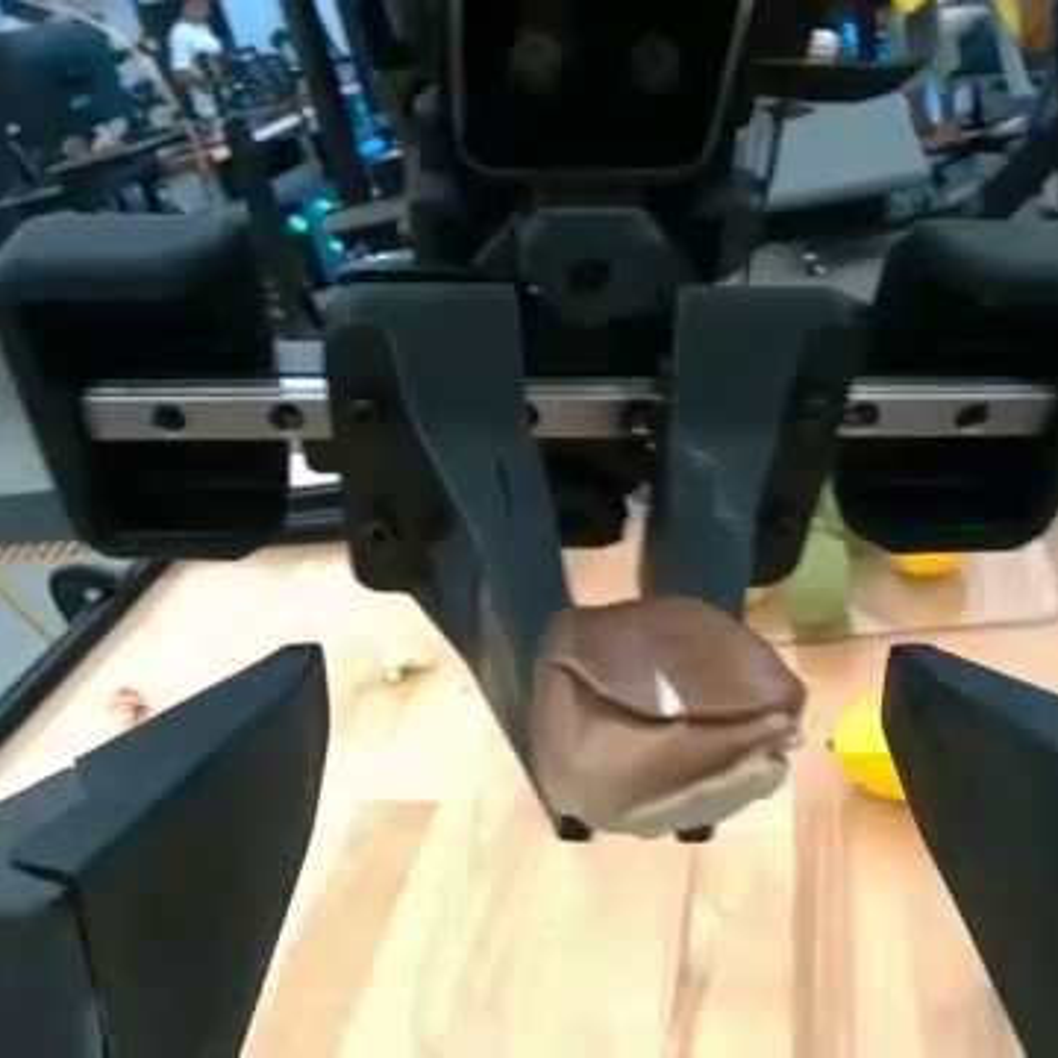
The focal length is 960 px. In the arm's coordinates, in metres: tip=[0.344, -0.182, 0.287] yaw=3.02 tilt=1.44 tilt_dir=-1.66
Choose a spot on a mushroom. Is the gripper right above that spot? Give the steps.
Mushroom: pixel (668, 715)
Spot straight below the gripper: (610, 704)
Error right in the image ≈ 0.006 m
Error up in the image ≈ -0.016 m
Image right, in the arm's axes = (cos(yaw), sin(yaw)) = (cos(3.02), sin(3.02)) = (-0.993, 0.121)
Image up, in the arm's axes = (-sin(yaw), cos(yaw)) = (-0.121, -0.993)
Move = error right * image right + error up * image up = 0.006 * (-0.993, 0.121) + (-0.016) * (-0.121, -0.993) = (-0.004, 0.017) m
New position = tip + move = (0.344, -0.182) + (-0.004, 0.017) = (0.340, -0.165) m
Length of the move = sqrt((-0.004)^2 + 0.017^2) = 0.017 m
Lined up (within 0.02 m)? 0.017 < 0.02, so yes
